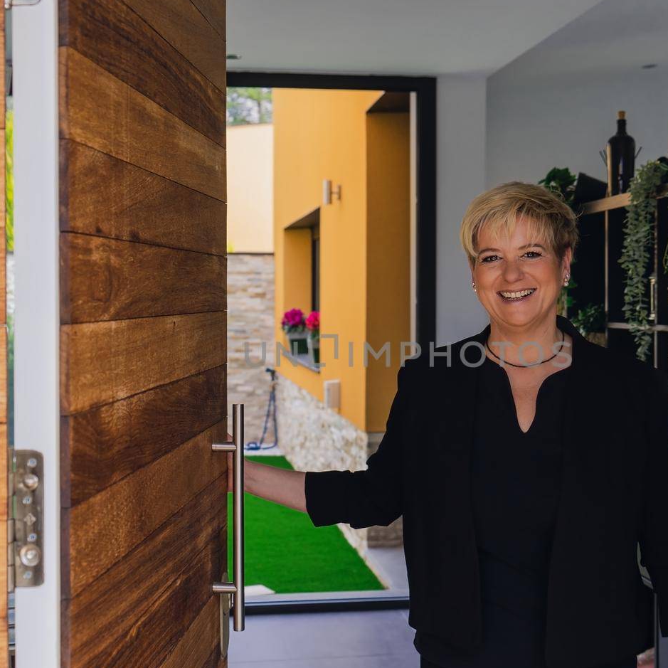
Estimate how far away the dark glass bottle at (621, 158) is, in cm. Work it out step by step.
Edges: (621, 110), (619, 194)
Actual span ≈ 29.5 cm
Apparent span = √((621 − 619)² + (194 − 110)²) = 84 px
Focal length ≈ 1050 px
Depth = focal length × actual span / apparent span = 1050 × 29.5 / 84 = 368.8 cm
